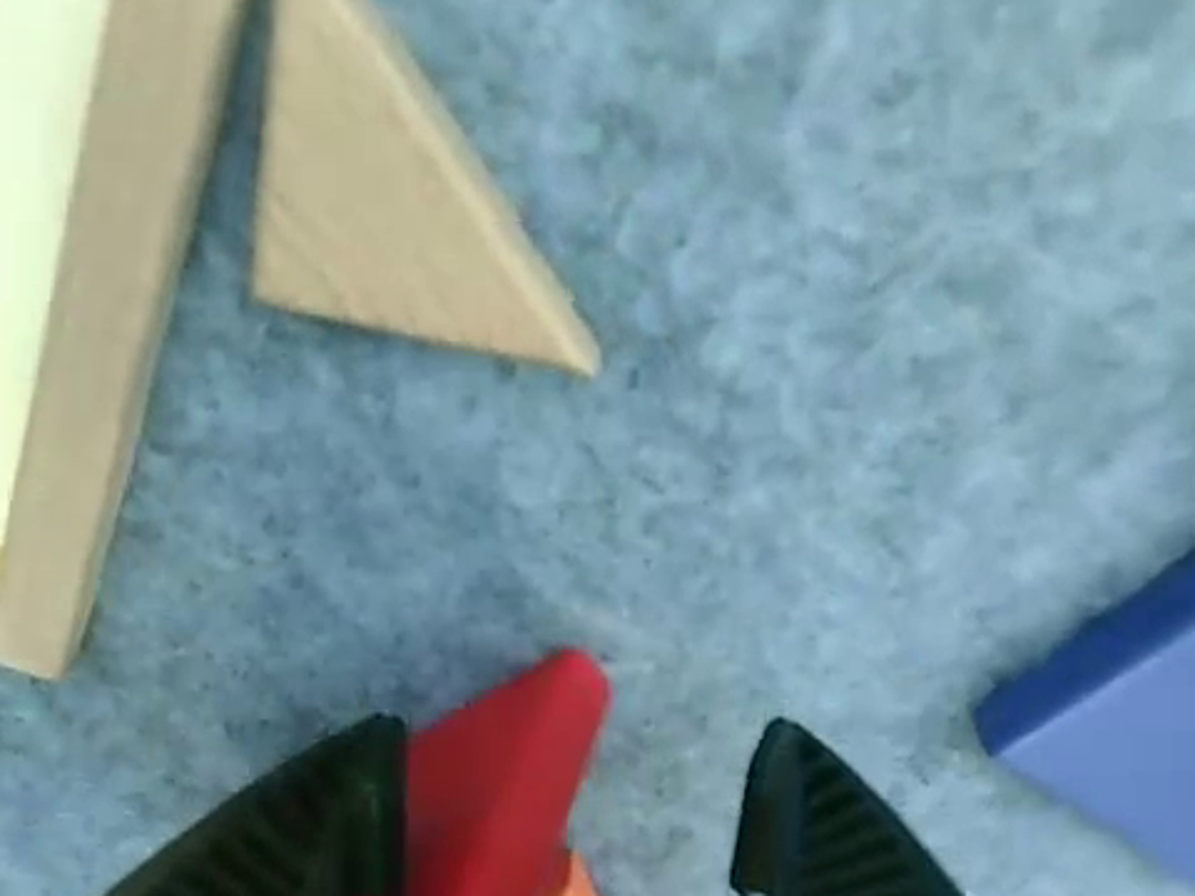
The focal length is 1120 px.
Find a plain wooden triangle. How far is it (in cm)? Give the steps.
Position in the image: (387, 230)
Opposite edges: (255, 277), (463, 140)
Span in the image = √((463 − 255)² + (277 − 140)²) = 249 px
Real span ≈ 2.3 cm
Distance from the camera = focal length × real span ÷ span in the image = 1120 × 2.3 ÷ 249 = 10.3 cm
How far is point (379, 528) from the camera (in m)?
0.133
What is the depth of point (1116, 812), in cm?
13.7
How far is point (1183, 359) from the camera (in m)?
0.111
